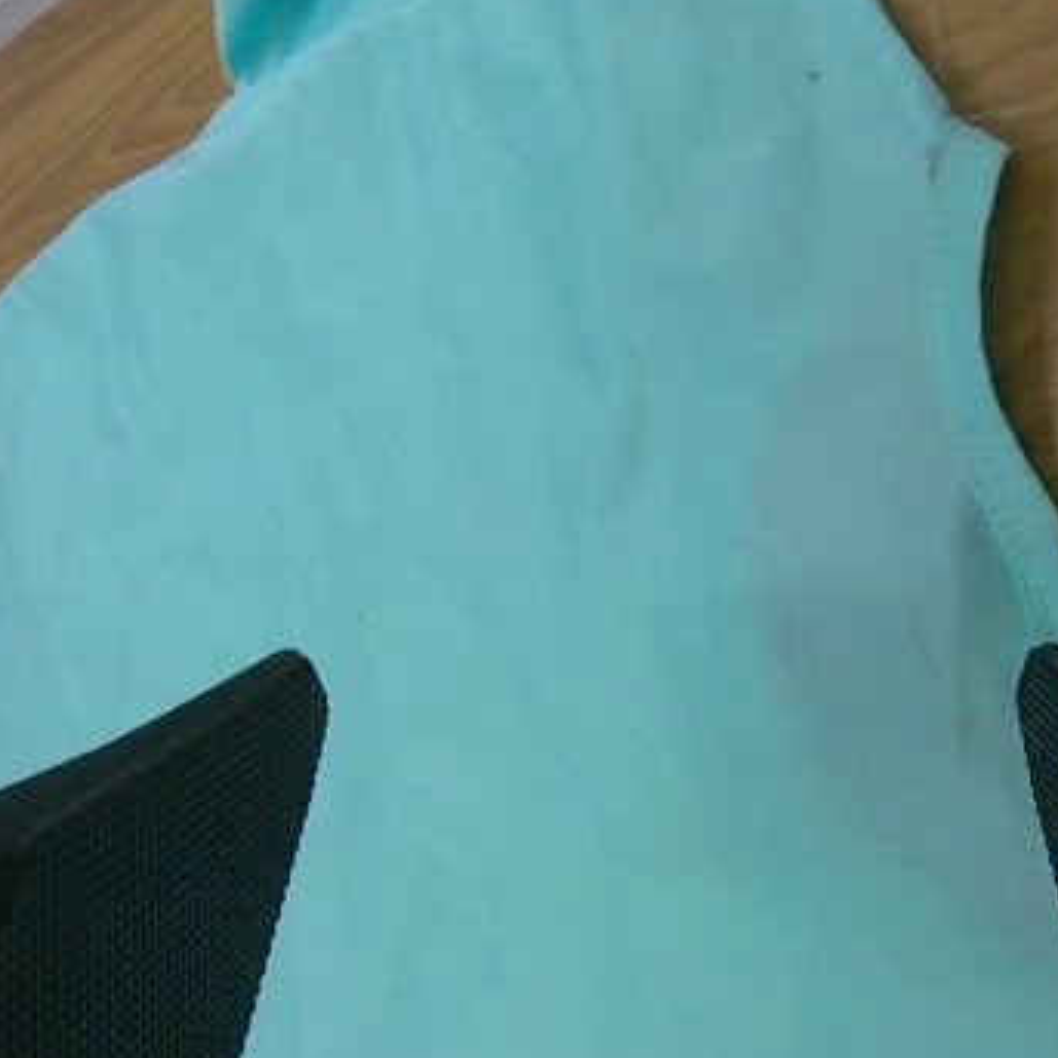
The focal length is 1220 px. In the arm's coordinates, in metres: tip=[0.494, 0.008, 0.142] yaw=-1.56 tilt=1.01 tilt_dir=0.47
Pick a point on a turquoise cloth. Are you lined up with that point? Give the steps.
Turquoise cloth: pixel (522, 374)
Spot straight below the gripper: (1027, 599)
Offset right in the image ~ -0.138 m
Offset up in the image ~ 0.055 m
Image right, in the arm's axes = (cos(yaw), sin(yaw)) = (cos(-1.56), sin(-1.56)) = (0.011, -1.000)
Image up, in the arm's axes = (-sin(yaw), cos(yaw)) = (1.000, 0.011)
Move = offset right * image right + offset up * image up = -0.138 * (0.011, -1.000) + 0.055 * (1.000, 0.011) = (0.053, 0.139) m
Target = tip + move = (0.494, 0.008) + (0.053, 0.139) = (0.547, 0.147) m
Distance to move = sqrt(0.053**2 + 0.139**2) = 0.149 m
Lined up (within 0.02 m)? 0.149 >= 0.02, so no
